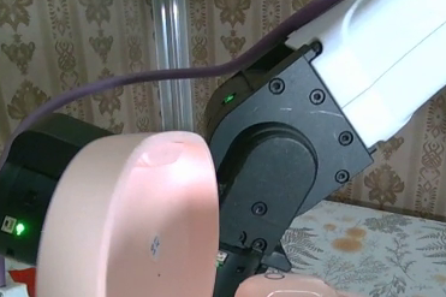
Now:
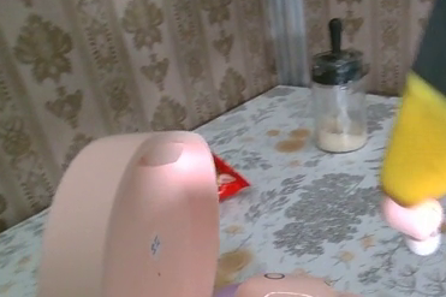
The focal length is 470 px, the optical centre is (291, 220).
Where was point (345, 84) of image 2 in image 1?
hidden
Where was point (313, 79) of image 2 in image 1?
hidden
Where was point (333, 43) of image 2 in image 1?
hidden
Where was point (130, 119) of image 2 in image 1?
hidden
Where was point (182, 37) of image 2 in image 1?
hidden
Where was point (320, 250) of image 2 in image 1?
out of view
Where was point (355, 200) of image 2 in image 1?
hidden
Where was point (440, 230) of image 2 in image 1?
out of view
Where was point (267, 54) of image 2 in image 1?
hidden
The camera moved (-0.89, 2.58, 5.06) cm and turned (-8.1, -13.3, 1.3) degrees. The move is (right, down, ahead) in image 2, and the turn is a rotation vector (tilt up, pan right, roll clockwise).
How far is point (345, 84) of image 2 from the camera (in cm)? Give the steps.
Match in image 1: hidden, so can't triangulate
Depth ≈ 53.1 cm
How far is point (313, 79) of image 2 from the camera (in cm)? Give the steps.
Match in image 1: hidden, so can't triangulate
Depth ≈ 54.4 cm
